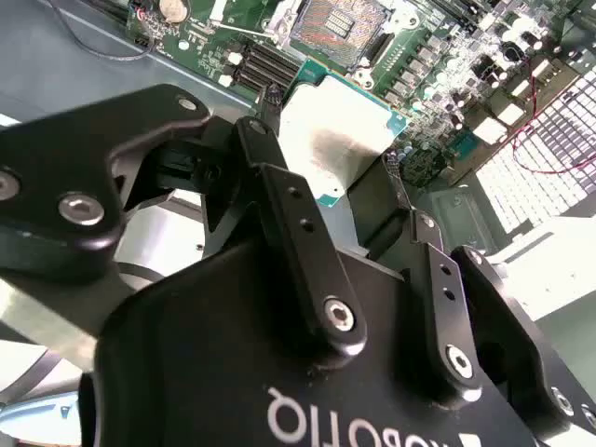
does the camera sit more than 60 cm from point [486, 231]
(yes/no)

no

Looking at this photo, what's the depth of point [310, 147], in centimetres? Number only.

15.2

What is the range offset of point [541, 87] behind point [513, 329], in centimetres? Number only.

18.2

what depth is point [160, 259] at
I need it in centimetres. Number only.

38.9

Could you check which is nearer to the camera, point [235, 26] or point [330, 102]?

point [330, 102]

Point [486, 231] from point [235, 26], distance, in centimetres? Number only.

24.9

